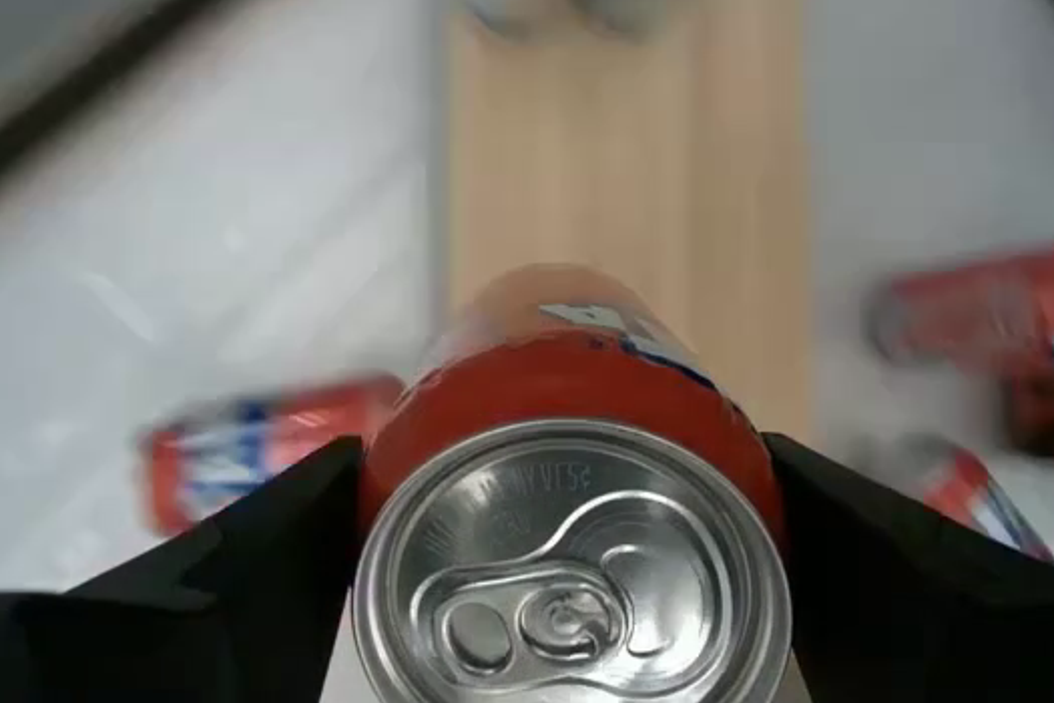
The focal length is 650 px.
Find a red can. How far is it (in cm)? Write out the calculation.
Pixel: (1002, 314)
Endpoints: (991, 260), (991, 370)
Apparent size = 370 - 260 = 110 px
True size: about 5.8 cm
Depth = focal length * true size / apparent size = 650 * 5.8 / 110 = 34.3 cm
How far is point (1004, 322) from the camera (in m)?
0.316
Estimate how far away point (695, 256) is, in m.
0.343
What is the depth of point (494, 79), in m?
0.328
